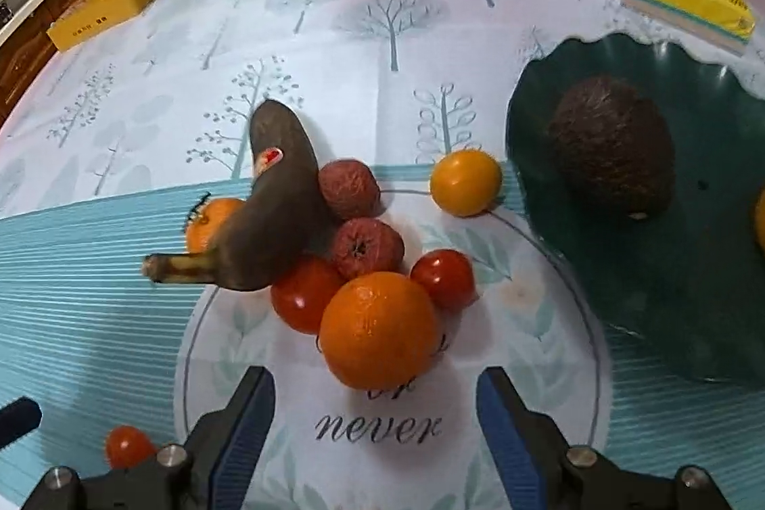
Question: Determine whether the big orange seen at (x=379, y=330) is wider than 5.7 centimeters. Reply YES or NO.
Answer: NO.

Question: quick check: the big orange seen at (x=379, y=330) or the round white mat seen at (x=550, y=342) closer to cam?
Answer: Should be the big orange.

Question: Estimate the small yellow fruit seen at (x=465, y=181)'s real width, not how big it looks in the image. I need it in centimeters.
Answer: 3.4 centimeters or so.

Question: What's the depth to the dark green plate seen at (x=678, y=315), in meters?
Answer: That's 0.149 meters.

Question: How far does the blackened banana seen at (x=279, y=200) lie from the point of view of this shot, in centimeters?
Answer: Looks like 16.8 centimeters.

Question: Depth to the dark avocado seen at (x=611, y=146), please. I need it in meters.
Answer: The depth is 0.149 meters.

